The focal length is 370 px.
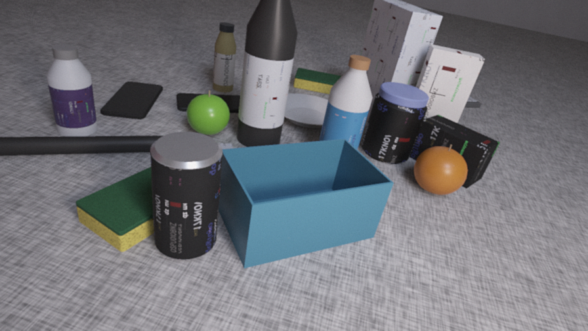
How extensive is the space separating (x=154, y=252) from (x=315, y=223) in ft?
0.57

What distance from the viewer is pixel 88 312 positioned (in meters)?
0.32

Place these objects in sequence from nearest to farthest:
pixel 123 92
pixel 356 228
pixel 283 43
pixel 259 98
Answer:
pixel 356 228 → pixel 283 43 → pixel 259 98 → pixel 123 92

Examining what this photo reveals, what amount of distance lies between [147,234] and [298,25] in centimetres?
135.3

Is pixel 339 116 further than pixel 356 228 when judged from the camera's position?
Yes

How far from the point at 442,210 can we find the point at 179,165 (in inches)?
15.64

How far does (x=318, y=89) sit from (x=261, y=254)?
578mm

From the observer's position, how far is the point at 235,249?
41.1 centimetres

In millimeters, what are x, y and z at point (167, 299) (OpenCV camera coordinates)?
(-119, 125, 345)

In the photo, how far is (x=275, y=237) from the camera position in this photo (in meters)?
0.39

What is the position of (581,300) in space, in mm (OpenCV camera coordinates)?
(338, 159, 433)

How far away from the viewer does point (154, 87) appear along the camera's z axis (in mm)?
739

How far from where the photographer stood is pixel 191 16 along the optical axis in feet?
4.52

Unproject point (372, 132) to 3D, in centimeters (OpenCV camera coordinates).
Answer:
(13.4, -5.7, 63.0)

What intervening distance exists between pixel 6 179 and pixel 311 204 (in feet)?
1.23

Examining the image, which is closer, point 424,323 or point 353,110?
point 424,323

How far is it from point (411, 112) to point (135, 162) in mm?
424

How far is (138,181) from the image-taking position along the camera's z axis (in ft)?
1.44

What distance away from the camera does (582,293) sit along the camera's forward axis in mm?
443

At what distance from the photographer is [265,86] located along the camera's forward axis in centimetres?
55.3

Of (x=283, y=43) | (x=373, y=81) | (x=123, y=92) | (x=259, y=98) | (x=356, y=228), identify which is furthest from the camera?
(x=373, y=81)

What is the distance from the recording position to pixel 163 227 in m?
0.36

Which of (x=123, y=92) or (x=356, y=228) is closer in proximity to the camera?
(x=356, y=228)
